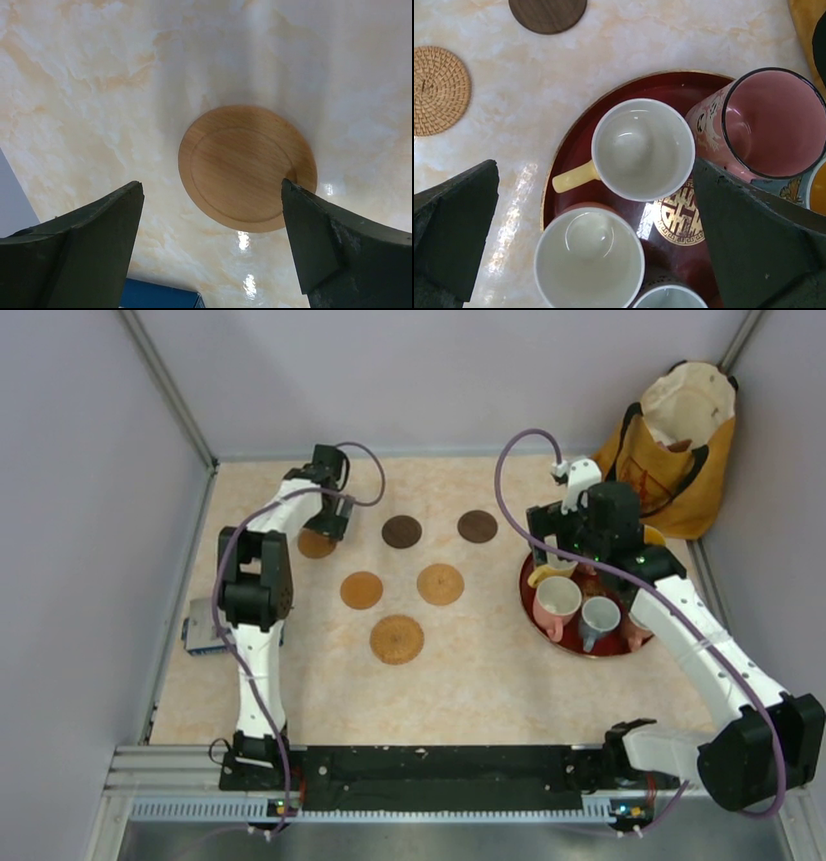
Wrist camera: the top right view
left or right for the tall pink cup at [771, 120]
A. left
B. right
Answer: B
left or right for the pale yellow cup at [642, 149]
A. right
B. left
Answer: A
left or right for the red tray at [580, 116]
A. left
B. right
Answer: A
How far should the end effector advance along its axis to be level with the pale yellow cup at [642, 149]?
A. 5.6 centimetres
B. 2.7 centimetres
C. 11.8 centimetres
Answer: C
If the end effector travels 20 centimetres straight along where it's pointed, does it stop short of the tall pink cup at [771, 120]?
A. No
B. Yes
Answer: A
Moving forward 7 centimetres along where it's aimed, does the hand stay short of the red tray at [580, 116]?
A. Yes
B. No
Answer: A
